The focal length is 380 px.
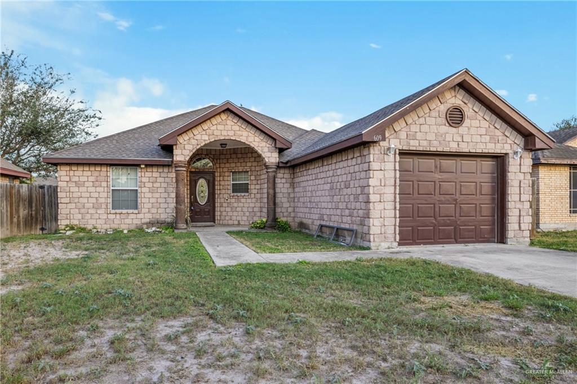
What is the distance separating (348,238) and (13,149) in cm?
2438

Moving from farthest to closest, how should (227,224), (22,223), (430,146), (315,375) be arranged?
1. (227,224)
2. (22,223)
3. (430,146)
4. (315,375)

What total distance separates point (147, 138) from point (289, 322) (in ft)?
47.1

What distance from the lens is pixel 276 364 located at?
10.2ft

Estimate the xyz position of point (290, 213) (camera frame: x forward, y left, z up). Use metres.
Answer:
(15.45, -0.08, -0.87)

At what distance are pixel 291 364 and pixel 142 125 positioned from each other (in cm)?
1703

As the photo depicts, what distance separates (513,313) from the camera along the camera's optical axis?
4.43 m

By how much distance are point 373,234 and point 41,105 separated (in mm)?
24968

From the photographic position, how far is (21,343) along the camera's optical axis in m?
3.49

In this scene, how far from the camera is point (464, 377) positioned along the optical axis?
9.55ft

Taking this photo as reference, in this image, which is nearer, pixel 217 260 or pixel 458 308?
pixel 458 308

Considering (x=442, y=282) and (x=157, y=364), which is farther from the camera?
(x=442, y=282)

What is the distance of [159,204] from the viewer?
14859 mm

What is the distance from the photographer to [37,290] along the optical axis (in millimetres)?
5273

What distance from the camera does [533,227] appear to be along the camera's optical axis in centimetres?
1319

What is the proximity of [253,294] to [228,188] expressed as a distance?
12.5 m

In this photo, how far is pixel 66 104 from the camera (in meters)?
26.0

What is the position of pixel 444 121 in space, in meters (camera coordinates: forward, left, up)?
(10.12, -4.22, 1.89)

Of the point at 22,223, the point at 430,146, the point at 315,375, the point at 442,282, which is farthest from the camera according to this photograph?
the point at 22,223

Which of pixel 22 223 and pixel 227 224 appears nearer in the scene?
pixel 22 223

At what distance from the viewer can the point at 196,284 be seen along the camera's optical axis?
562 cm

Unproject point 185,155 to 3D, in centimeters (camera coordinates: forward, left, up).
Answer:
(1400, 386, 138)

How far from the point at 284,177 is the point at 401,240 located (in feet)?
21.5
